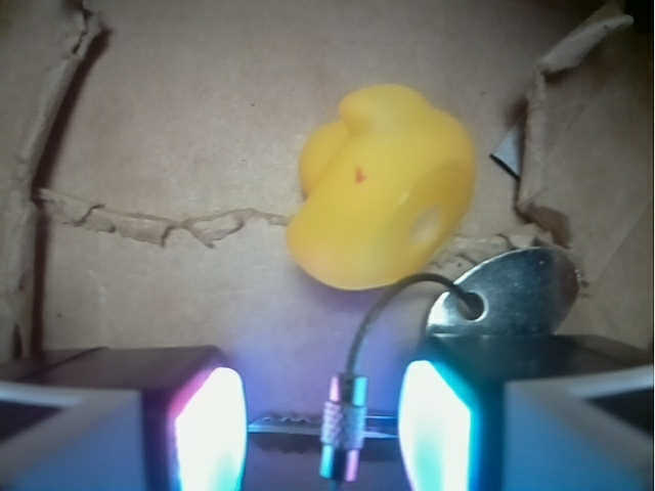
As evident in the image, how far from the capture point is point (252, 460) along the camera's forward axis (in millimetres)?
63

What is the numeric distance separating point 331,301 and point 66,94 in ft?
0.231

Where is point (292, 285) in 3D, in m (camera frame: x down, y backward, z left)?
(0.007, -0.068, 0.004)

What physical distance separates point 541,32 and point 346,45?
5.4 centimetres

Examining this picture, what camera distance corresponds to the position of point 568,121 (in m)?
0.076

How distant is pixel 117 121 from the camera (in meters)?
0.067

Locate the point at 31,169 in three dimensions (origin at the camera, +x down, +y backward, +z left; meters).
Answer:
(-0.016, -0.061, 0.054)

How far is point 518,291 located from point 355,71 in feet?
0.197

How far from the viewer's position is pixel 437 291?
7.1 cm

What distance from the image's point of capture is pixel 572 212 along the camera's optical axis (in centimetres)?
7.5

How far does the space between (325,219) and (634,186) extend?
83 millimetres

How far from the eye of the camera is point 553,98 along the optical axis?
0.072 m

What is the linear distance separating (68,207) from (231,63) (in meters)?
0.045

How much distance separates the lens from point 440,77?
0.077m

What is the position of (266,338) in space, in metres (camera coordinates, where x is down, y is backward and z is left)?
(0.017, -0.066, 0.009)

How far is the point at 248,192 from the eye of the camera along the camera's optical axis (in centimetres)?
6.9

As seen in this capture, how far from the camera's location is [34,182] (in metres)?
0.063

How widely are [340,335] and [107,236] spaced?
0.050m
